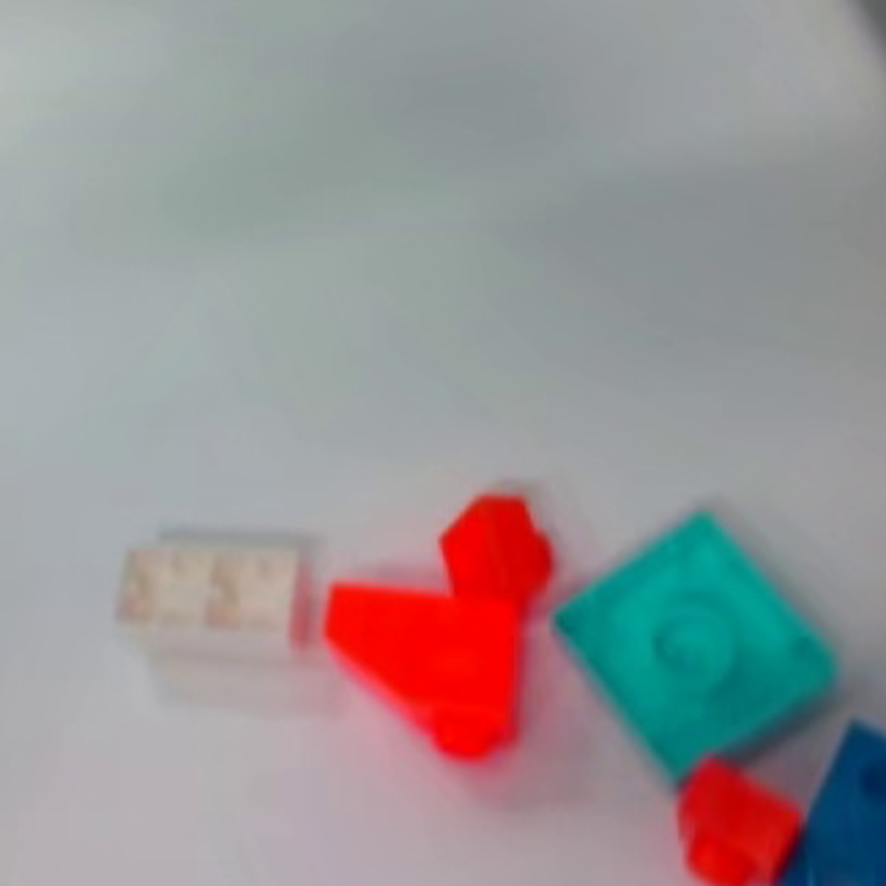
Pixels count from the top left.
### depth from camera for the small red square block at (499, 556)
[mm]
Somewhere near 279 mm.

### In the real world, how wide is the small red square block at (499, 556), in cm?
The small red square block at (499, 556): about 1.8 cm.

